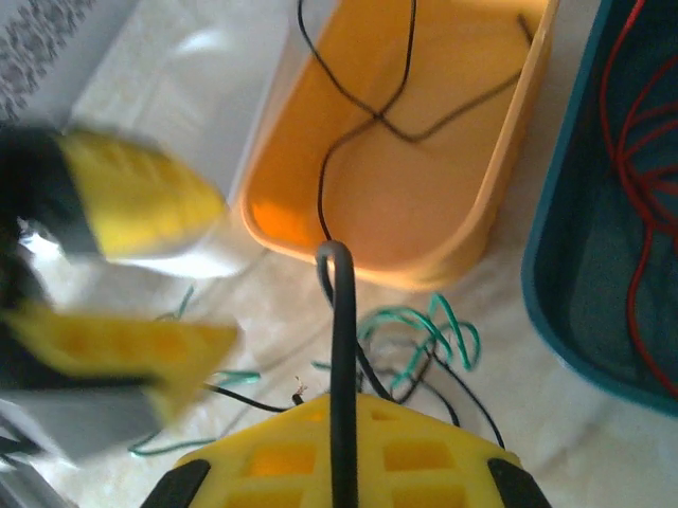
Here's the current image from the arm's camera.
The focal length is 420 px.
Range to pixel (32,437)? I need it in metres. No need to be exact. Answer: 0.12
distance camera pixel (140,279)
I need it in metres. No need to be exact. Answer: 0.40
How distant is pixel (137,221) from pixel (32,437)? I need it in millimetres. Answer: 91
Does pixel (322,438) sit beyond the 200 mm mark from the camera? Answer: no
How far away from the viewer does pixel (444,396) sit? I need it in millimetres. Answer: 235
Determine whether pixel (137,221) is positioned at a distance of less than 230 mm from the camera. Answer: yes
